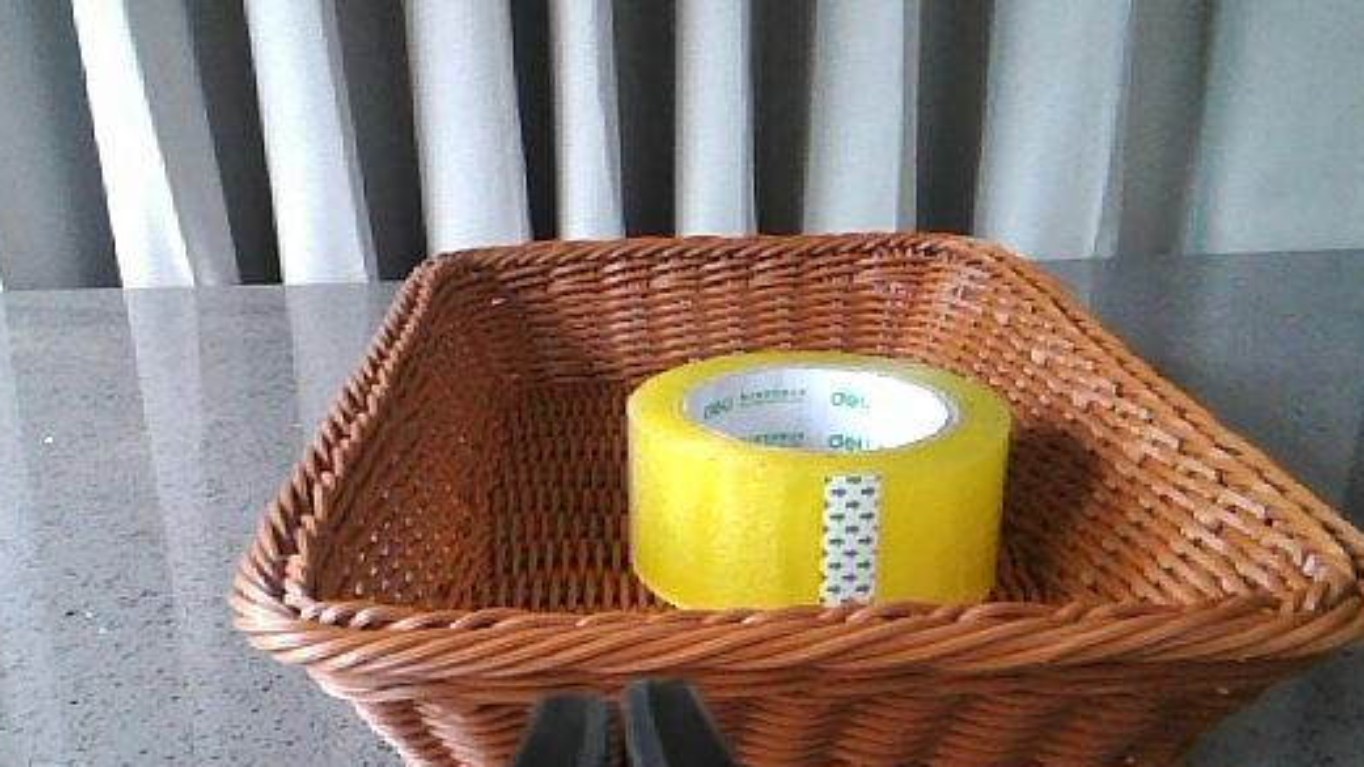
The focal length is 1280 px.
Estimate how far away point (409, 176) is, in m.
0.79
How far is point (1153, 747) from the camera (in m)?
0.28
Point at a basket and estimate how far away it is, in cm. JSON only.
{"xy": [462, 645], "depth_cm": 24.3}
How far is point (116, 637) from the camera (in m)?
0.39
